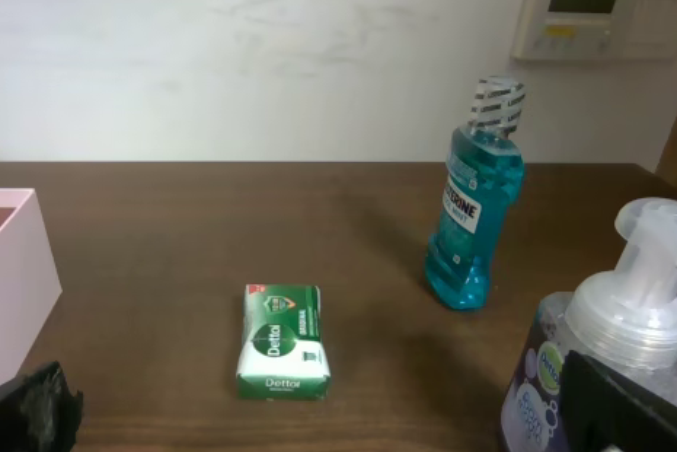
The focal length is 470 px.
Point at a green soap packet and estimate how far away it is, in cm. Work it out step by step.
Position in the image: (281, 373)
Edges: (243, 341), (321, 341)
Size in pixels = 321 − 243 = 78 px
Physical size ≈ 4.9 cm
Depth = focal length × physical size / size in pixels = 470 × 4.9 / 78 = 29.5 cm
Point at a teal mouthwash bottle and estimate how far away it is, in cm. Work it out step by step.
Position in the image: (485, 162)
Edges: (455, 309), (504, 78)
Size in pixels = √((504 − 455)² + (309 − 78)²) = 236 px
Physical size ≈ 17.7 cm
Depth = focal length × physical size / size in pixels = 470 × 17.7 / 236 = 35.2 cm
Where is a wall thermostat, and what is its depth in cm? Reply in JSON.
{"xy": [609, 6], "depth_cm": 56.3}
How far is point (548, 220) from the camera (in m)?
0.52
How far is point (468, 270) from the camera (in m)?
0.37
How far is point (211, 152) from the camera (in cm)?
62.0
